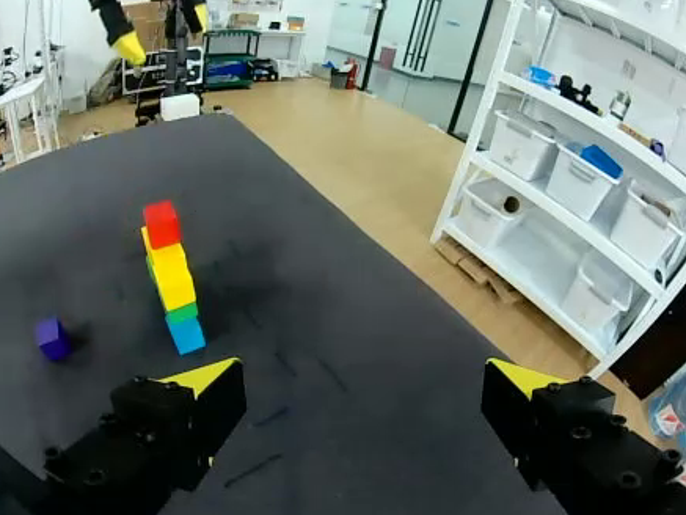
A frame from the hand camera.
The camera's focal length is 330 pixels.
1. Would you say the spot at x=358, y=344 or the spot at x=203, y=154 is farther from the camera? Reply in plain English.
Comparing the spot at x=203, y=154 and the spot at x=358, y=344, the more distant object is the spot at x=203, y=154.
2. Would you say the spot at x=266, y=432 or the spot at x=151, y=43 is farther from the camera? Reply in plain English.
Comparing the spot at x=151, y=43 and the spot at x=266, y=432, the more distant object is the spot at x=151, y=43.
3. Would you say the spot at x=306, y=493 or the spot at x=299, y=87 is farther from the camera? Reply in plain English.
Comparing the spot at x=299, y=87 and the spot at x=306, y=493, the more distant object is the spot at x=299, y=87.
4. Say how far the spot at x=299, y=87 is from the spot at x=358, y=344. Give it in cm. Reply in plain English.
The distance separating the spot at x=299, y=87 and the spot at x=358, y=344 is roughly 403.2 cm.
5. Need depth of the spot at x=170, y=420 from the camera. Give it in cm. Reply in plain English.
The distance from the camera to the spot at x=170, y=420 comes out to 6.4 cm.
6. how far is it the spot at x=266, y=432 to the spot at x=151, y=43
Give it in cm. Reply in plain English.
The straight-line distance between the spot at x=266, y=432 and the spot at x=151, y=43 is 355.8 cm.
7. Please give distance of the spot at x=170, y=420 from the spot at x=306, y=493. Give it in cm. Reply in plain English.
A string stretched from the spot at x=170, y=420 to the spot at x=306, y=493 would measure 22.0 cm.
